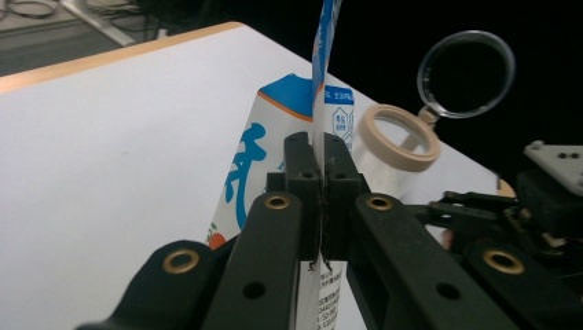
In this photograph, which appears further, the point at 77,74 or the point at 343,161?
the point at 77,74

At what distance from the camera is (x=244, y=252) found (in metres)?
0.061

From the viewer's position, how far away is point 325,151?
0.103 metres

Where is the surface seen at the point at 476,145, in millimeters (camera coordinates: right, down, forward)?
(756, -84, 1213)

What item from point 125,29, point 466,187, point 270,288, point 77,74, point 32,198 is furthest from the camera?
point 125,29

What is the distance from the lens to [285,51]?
0.534 metres

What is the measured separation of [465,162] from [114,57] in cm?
52.4

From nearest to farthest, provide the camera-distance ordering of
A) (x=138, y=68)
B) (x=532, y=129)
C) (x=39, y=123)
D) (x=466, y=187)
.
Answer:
1. (x=39, y=123)
2. (x=138, y=68)
3. (x=466, y=187)
4. (x=532, y=129)

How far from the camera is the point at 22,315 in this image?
0.179 m

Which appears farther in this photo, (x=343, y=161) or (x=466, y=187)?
(x=466, y=187)

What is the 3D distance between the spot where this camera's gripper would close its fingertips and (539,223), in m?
0.182

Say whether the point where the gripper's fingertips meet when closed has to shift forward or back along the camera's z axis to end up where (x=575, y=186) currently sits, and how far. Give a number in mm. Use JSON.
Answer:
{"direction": "forward", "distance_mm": 67}

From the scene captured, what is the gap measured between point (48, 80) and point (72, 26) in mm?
1566

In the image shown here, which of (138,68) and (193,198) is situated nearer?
(193,198)

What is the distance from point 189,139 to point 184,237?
0.116 metres

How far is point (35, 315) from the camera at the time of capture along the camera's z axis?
0.180 metres

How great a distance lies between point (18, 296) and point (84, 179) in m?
0.096

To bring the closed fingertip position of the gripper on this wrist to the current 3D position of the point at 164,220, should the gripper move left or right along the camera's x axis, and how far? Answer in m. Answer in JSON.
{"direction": "left", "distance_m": 0.116}

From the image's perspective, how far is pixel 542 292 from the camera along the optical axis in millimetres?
52

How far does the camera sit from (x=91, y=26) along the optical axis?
5.051ft

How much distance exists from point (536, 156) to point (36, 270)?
0.346 m

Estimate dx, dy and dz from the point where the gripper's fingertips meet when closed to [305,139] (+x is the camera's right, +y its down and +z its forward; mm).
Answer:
(-4, -12, 5)

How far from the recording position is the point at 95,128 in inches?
11.44

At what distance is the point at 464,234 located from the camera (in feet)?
0.816

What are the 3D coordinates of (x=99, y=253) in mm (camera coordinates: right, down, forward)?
(-139, 64, 215)

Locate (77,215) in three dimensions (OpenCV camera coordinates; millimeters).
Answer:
(-165, 38, 229)

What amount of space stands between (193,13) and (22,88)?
1.421 meters
